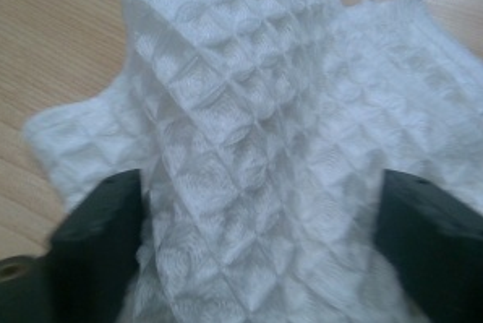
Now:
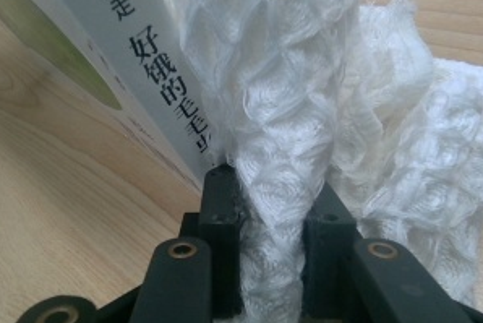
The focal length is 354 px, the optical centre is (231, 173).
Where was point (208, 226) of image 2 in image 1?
on the gripper
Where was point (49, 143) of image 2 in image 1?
out of view
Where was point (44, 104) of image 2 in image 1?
out of view
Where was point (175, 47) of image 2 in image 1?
moved
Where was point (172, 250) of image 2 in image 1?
on the gripper
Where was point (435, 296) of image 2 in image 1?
on the gripper
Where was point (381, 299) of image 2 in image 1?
on the gripper
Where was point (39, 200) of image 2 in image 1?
out of view
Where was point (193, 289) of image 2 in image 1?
on the gripper
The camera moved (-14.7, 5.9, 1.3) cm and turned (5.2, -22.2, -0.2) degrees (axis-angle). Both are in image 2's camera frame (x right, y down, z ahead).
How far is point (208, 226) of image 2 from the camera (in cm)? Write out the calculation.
Same point in image 1: it moves with the camera, so can't triangulate
Estimated depth ≈ 7.3 cm
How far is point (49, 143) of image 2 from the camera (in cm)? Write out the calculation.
Same point in image 1: out of view, so can't triangulate
Estimated depth ≈ 18.4 cm
